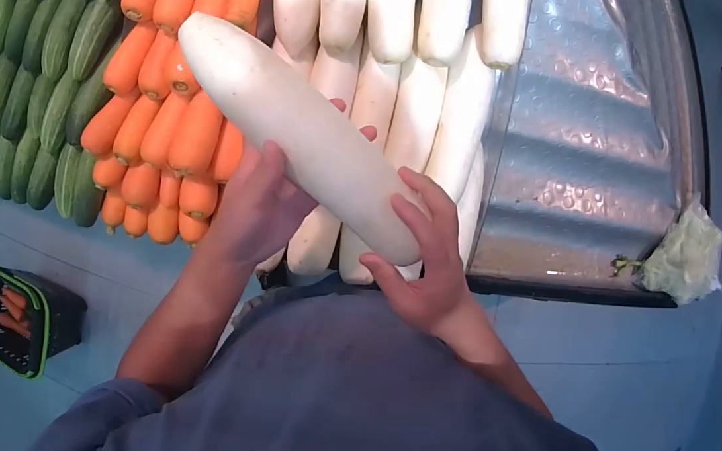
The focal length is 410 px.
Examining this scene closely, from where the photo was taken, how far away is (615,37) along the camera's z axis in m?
0.547

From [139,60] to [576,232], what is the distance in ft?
2.590

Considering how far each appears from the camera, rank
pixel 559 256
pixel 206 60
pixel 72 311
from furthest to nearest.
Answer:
1. pixel 72 311
2. pixel 559 256
3. pixel 206 60

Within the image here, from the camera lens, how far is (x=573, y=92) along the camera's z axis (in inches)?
23.51

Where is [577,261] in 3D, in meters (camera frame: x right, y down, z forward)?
(0.420, 0.083, 0.713)

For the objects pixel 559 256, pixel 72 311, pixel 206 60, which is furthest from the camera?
pixel 72 311

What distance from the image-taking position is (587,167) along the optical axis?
65.3 cm

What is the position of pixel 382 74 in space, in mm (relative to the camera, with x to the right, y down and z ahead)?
(32, -205, 531)

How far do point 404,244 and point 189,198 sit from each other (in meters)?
0.337

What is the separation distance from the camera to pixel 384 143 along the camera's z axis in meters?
0.555

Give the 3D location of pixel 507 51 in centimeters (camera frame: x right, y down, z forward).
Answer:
(19.5, -21.7, 46.9)

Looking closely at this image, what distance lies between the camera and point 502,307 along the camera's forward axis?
1.662 metres

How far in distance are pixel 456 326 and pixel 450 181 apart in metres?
0.219

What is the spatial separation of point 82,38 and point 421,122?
1.744ft

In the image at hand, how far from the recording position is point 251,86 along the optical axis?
0.910 ft

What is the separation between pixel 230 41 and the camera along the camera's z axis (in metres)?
0.271

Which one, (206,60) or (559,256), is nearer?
(206,60)

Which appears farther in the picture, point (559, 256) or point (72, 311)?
point (72, 311)

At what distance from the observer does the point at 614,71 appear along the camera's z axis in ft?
1.891

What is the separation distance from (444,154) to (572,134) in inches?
11.16

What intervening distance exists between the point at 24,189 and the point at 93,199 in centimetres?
18.6

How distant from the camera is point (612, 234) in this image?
2.288 ft
